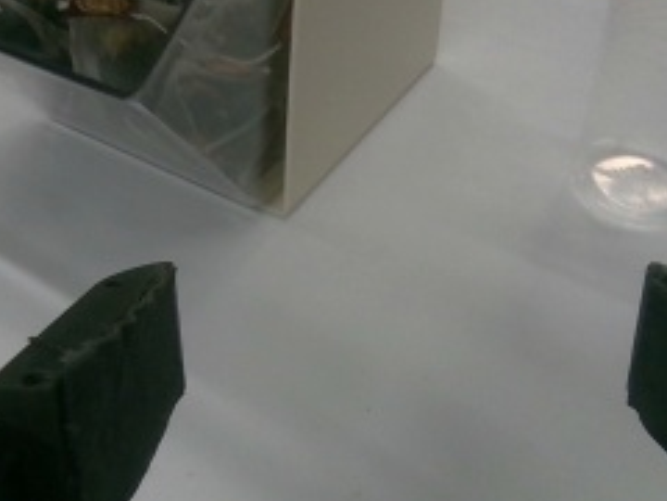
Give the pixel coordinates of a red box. The camera can't see the red box from here.
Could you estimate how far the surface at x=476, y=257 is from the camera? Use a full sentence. The surface at x=476, y=257 has a depth from the camera of 0.209 m.
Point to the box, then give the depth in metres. x=365, y=45, 0.221 m
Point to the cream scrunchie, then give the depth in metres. This image doesn't seem to have a cream scrunchie in it.
